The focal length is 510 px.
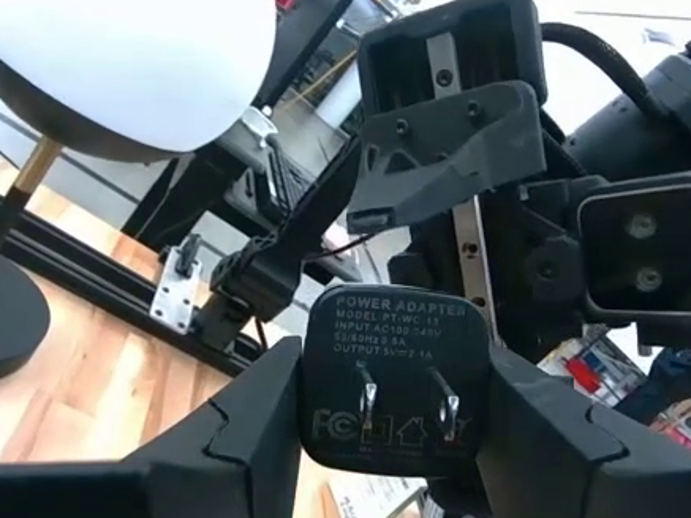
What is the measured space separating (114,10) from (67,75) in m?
0.049

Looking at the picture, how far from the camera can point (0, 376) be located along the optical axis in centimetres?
41.3

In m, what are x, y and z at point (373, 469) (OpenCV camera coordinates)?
(0.005, 0.035, 0.083)

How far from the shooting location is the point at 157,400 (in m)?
0.520

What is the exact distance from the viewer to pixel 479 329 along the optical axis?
0.086 meters

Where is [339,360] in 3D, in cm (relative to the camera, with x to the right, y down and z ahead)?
(-0.1, 1.7, 8.4)

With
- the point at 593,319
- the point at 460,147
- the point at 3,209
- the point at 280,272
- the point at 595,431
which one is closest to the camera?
the point at 595,431

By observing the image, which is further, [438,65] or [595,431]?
[438,65]

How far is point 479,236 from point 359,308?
0.109 metres

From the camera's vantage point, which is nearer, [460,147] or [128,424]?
[460,147]

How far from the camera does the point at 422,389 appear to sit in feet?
0.274

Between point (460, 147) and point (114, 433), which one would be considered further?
point (114, 433)

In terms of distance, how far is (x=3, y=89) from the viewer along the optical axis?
307mm

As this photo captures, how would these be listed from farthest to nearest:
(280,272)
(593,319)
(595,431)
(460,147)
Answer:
(280,272) → (593,319) → (460,147) → (595,431)

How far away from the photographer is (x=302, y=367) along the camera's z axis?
0.294 ft

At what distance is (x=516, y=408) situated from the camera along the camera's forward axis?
0.076m

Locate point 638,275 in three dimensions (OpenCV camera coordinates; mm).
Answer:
(102, 6, 179)

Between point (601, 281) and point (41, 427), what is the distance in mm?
427

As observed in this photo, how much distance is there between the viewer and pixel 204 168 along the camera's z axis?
37.46 inches

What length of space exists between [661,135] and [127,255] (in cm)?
63.8

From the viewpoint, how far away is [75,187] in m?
2.353

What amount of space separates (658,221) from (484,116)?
0.231 ft

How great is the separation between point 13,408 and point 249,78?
12.69 inches
